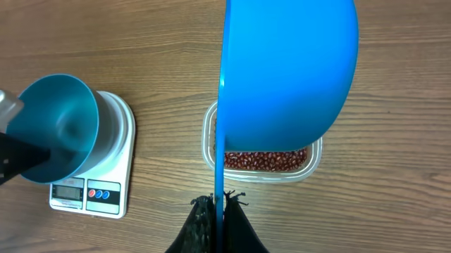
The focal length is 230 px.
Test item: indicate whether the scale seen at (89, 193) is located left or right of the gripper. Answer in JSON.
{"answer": "left"}
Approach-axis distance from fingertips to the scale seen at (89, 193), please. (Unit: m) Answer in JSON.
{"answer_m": 0.241}
